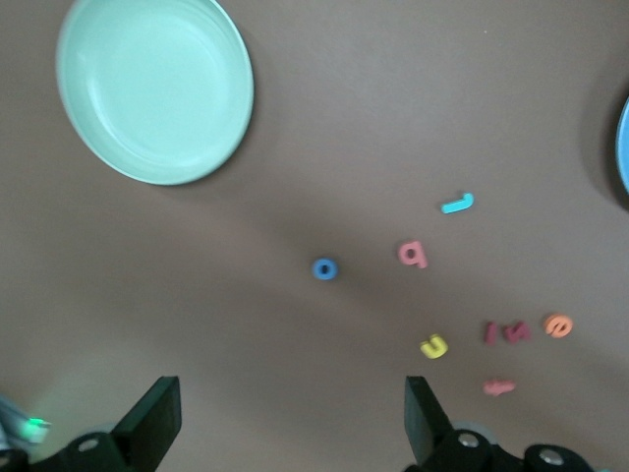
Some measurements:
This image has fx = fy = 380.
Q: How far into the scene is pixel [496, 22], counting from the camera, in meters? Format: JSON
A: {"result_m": 0.360}
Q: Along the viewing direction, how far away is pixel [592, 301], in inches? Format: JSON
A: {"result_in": 16.6}
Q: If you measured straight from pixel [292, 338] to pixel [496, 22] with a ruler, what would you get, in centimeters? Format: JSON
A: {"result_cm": 39.8}
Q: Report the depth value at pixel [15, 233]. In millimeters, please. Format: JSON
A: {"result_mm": 453}
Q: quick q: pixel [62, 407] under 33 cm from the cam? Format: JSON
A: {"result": false}
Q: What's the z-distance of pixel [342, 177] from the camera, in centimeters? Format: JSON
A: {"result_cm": 40.9}
